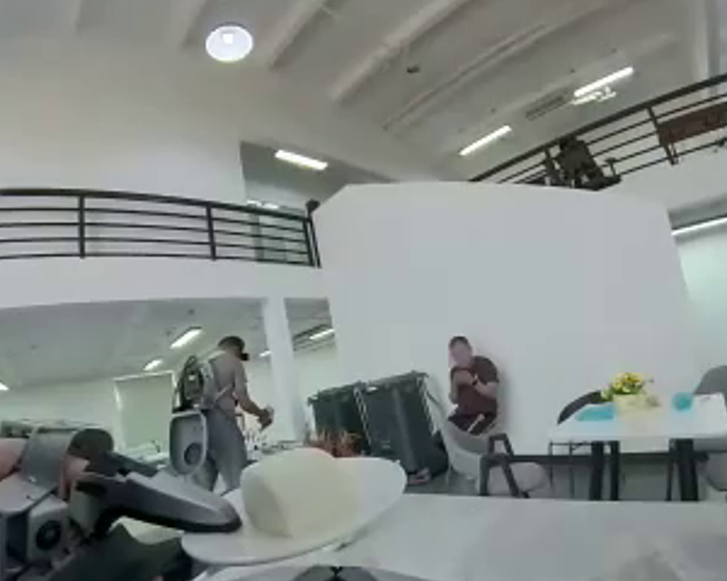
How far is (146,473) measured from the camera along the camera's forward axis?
19.2 centimetres

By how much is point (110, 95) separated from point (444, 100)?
5.701 m

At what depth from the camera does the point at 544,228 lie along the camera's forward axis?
323.7 cm

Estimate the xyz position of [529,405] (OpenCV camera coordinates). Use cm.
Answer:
(154.6, 99.5, 310.2)

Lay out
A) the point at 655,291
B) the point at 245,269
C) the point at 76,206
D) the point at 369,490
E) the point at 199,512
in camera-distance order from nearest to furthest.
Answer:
the point at 199,512, the point at 369,490, the point at 655,291, the point at 76,206, the point at 245,269

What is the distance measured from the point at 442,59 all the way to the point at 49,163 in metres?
6.170

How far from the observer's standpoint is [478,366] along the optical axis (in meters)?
3.243

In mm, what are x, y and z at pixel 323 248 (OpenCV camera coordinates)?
(-571, -622, 5384)

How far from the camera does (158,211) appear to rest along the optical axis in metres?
4.119

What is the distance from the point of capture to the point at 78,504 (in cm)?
15.7

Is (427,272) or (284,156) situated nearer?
(427,272)

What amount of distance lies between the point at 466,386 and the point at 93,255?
4018mm

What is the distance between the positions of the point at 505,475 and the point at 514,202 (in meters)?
2.666

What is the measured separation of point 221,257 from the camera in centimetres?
445.8

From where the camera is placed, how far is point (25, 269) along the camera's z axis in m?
2.831

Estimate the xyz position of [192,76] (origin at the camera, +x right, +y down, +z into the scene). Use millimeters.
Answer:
(-2481, -3382, 5140)

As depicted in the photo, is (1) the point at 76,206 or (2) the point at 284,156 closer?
(1) the point at 76,206

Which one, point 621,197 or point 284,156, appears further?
point 284,156

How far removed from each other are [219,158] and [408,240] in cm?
292.9

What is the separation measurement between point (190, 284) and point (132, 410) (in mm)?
5082

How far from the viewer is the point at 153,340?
525.8cm

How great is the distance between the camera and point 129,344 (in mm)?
5107

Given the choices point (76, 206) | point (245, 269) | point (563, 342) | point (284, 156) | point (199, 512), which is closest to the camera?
point (199, 512)
